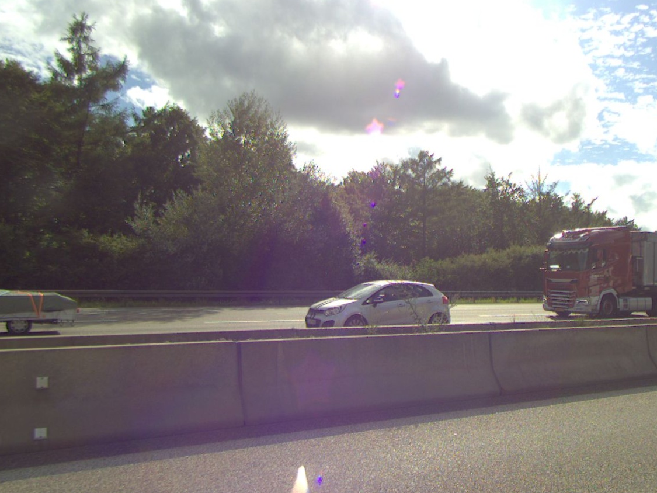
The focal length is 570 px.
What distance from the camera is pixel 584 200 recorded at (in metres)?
78.2

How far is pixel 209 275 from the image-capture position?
113 feet

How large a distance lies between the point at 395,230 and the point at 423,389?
60.6 metres

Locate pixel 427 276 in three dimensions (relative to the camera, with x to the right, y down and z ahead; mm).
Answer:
(7217, 2091, 41218)

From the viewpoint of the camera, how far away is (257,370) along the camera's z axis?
6018 mm

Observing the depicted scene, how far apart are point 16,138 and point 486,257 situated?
34721mm

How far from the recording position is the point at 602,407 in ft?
20.9

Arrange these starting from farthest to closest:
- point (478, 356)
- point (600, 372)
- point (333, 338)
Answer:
point (600, 372)
point (478, 356)
point (333, 338)

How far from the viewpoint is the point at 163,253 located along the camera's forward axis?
110ft

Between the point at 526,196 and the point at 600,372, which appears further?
the point at 526,196

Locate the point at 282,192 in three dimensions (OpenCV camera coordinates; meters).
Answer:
(-2.97, -3.42, 38.53)

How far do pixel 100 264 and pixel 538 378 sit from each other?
28849mm

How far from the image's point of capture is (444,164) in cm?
6588

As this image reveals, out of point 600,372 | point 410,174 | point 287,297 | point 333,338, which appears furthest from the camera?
point 410,174

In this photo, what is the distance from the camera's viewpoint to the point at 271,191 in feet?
125

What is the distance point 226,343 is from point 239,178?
29936mm

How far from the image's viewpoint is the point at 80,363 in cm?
527

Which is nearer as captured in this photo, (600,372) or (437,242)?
(600,372)

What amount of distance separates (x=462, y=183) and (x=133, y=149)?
44.8m

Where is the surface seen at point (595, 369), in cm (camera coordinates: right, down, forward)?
(402, 178, 842)

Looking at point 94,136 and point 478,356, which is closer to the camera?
point 478,356

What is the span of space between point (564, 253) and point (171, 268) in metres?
21.3

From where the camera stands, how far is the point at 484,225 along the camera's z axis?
70.3m
